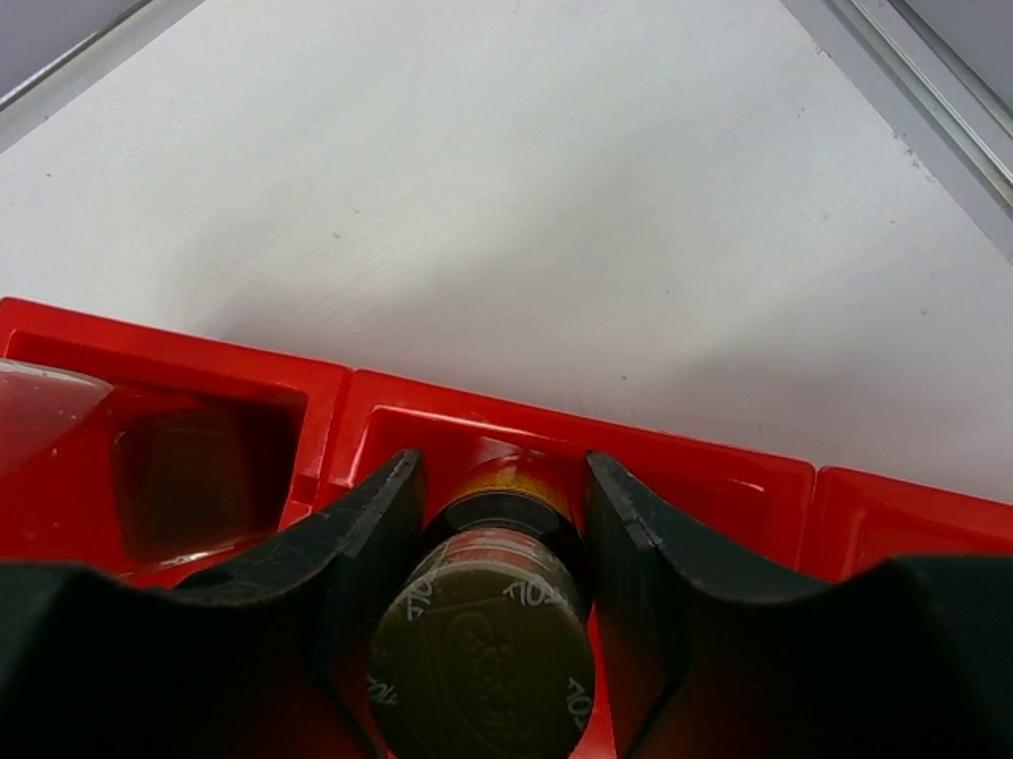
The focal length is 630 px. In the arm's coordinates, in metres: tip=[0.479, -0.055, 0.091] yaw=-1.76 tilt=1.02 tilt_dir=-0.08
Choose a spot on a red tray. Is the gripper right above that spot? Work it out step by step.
Red tray: pixel (713, 475)
Spot straight below the gripper: (501, 464)
Offset right in the picture: about 0.049 m
Offset up in the picture: about -0.003 m
Picture right, in the arm's axes = (cos(yaw), sin(yaw)) = (cos(-1.76), sin(-1.76)) = (-0.188, -0.982)
Picture up, in the arm's axes = (-sin(yaw), cos(yaw)) = (0.982, -0.188)
Move = offset right * picture right + offset up * picture up = 0.049 * (-0.188, -0.982) + (-0.003) * (0.982, -0.188) = (-0.012, -0.048) m
Goal = tip + move = (0.479, -0.055) + (-0.012, -0.048) = (0.467, -0.103) m
Length of the move = sqrt((-0.012)^2 + (-0.048)^2) = 0.049 m
Lined up (within 0.02 m)? 0.049 >= 0.02, so no
